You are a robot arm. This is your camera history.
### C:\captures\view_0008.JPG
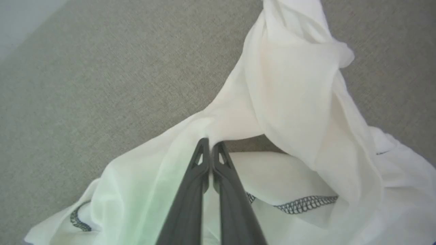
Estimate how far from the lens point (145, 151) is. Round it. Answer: 5 inches.
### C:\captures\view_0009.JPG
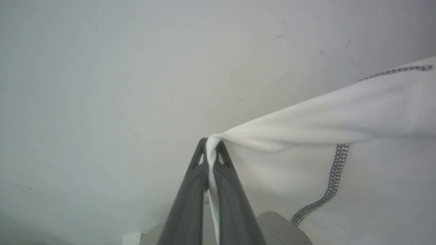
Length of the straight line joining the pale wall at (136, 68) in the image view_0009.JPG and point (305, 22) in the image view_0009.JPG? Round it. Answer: 13 inches.
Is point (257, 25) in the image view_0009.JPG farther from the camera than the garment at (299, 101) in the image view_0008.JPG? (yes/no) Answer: Yes.
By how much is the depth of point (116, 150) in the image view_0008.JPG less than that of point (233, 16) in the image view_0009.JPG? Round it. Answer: 6 inches.
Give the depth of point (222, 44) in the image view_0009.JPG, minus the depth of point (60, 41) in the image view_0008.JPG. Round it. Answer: 5 inches.
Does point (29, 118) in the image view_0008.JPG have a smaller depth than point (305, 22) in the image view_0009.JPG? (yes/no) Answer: Yes.
